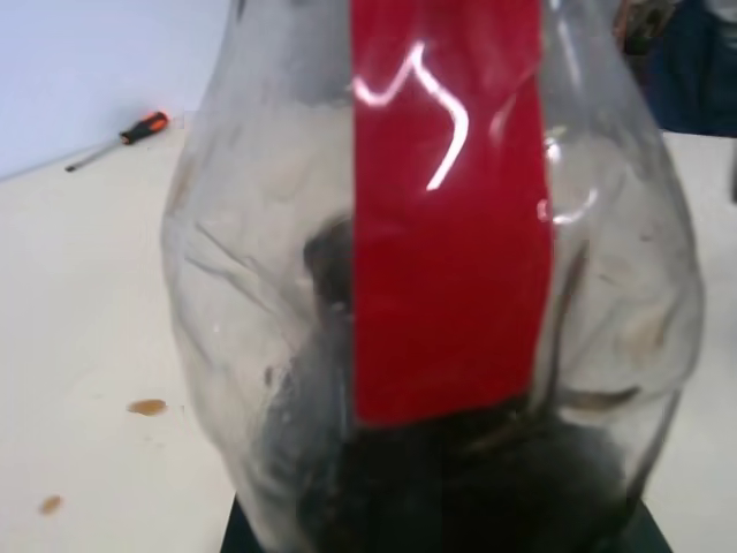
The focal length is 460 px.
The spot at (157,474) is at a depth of 22 cm.
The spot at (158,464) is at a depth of 23 cm.
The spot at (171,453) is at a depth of 23 cm.
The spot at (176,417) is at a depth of 25 cm.
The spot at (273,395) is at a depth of 17 cm.
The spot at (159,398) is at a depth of 26 cm.
